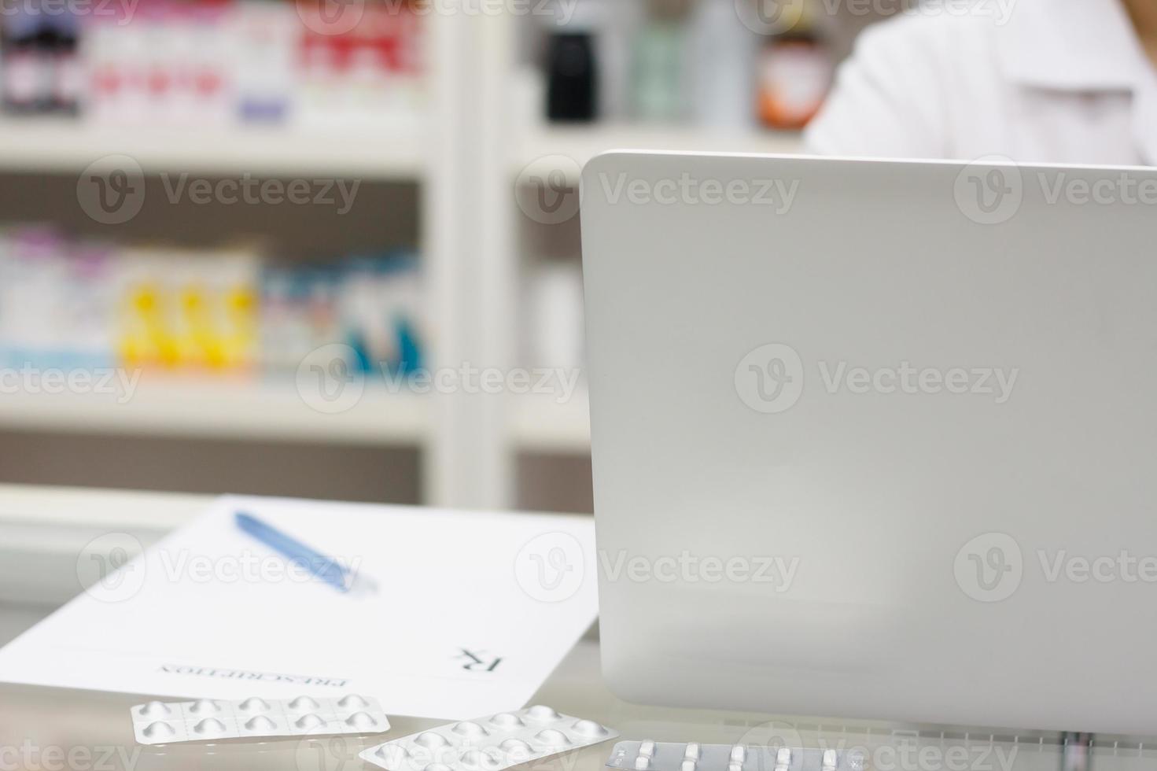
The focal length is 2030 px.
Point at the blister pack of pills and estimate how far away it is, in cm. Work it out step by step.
Position in the image: (257, 719)
Opposite edges: (134, 724), (385, 714)
Span in pixels = √((385 − 134)² + (724 − 714)²) = 251 px
Physical span ≈ 10.5 cm
Depth = focal length × physical span / span in pixels = 2030 × 10.5 / 251 = 84.9 cm
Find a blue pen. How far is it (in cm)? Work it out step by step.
Position in the image: (302, 555)
Opposite edges: (236, 517), (373, 589)
Span in pixels = √((373 − 236)² + (589 − 517)²) = 155 px
Physical span ≈ 7.7 cm
Depth = focal length × physical span / span in pixels = 2030 × 7.7 / 155 = 100.8 cm
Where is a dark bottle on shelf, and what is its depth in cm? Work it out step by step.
Position in the image: (66, 66)
Opposite edges: (66, 14), (66, 113)
Span in pixels = 113 − 14 = 99 px
Physical span ≈ 9.4 cm
Depth = focal length × physical span / span in pixels = 2030 × 9.4 / 99 = 192.7 cm
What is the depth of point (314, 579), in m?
0.988
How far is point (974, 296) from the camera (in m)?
0.800
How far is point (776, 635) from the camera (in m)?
0.840
